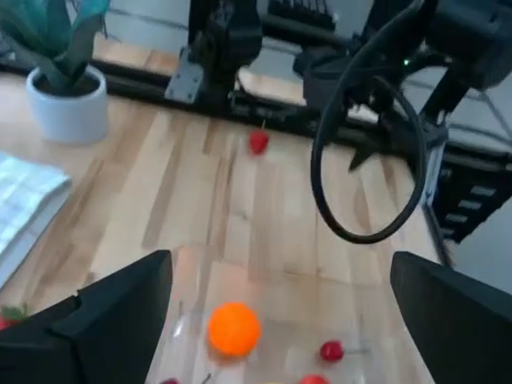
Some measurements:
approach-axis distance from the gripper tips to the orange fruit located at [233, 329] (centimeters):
19.0
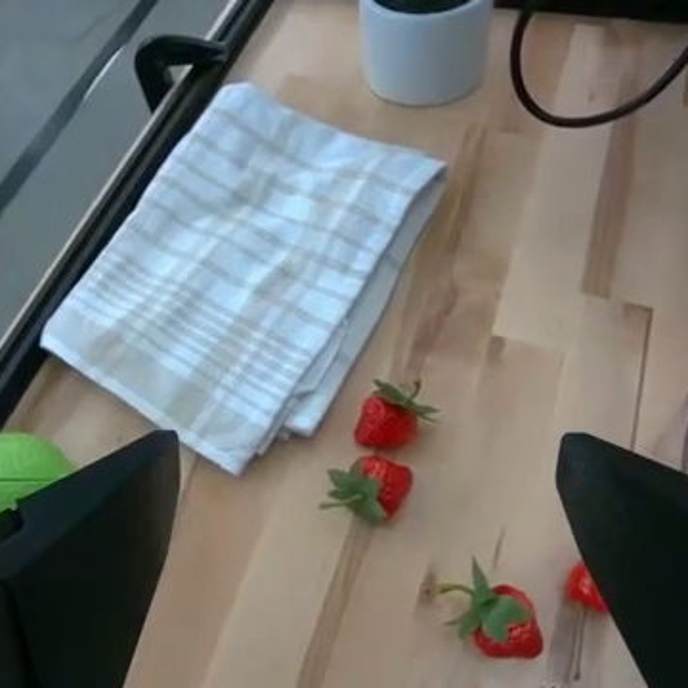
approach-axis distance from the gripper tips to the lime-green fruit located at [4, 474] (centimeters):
19.8
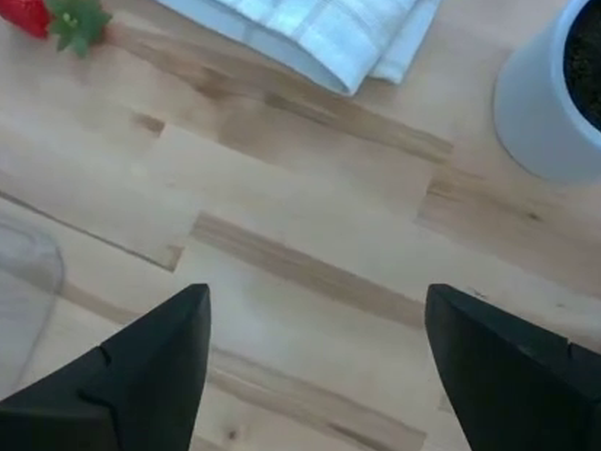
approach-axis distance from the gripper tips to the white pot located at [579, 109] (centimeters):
14.0
